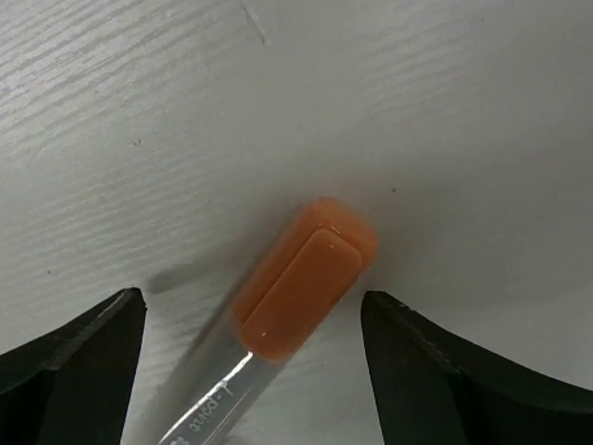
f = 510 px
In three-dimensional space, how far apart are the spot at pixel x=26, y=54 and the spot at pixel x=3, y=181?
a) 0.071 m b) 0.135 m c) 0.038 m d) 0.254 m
c
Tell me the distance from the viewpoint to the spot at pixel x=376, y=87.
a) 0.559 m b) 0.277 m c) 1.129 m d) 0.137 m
d
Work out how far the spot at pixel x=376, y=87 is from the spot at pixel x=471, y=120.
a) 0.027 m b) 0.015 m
a
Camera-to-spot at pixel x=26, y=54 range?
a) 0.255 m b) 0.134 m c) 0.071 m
b
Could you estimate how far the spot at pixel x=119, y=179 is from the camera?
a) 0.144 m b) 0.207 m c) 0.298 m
a
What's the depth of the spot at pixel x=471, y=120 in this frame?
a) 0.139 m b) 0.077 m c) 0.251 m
a
